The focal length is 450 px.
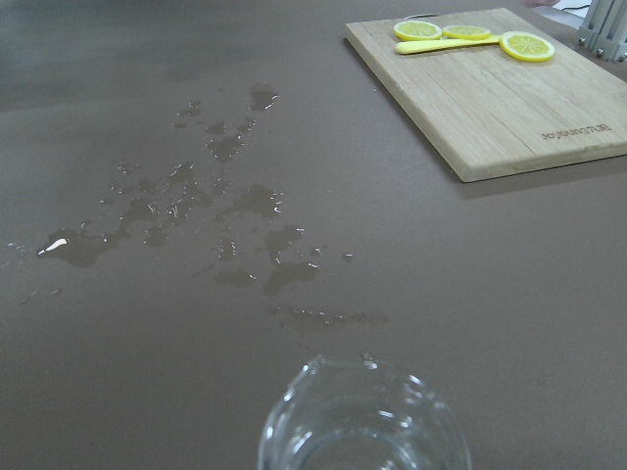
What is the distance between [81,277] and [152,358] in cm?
8.7

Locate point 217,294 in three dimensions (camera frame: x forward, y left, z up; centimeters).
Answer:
(29.5, 6.3, -3.9)

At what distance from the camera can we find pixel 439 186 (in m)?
0.38

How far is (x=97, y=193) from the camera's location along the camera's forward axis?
0.37m

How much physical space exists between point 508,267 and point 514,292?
0.85 inches

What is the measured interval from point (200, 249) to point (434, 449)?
0.649ft

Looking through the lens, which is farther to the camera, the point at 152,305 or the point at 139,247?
the point at 139,247

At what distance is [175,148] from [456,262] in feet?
0.87

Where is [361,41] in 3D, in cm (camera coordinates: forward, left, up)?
(55.0, -5.7, 23.3)

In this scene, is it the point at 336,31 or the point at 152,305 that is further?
the point at 336,31

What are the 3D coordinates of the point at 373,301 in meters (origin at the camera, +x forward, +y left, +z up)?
(0.291, -0.038, -0.043)

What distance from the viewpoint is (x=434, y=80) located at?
1.556ft

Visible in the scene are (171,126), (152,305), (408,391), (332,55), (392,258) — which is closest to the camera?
(408,391)

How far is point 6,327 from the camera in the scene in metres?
0.28

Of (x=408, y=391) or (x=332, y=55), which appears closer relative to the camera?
(x=408, y=391)

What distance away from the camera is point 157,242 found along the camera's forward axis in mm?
328

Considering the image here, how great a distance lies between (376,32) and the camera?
570mm

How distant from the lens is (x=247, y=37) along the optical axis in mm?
603

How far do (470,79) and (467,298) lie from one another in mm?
281

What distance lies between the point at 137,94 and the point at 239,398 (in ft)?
1.22

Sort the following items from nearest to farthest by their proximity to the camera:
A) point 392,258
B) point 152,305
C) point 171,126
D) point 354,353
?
point 354,353 < point 152,305 < point 392,258 < point 171,126

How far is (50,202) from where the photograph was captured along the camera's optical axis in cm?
35.9

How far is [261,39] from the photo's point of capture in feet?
1.96
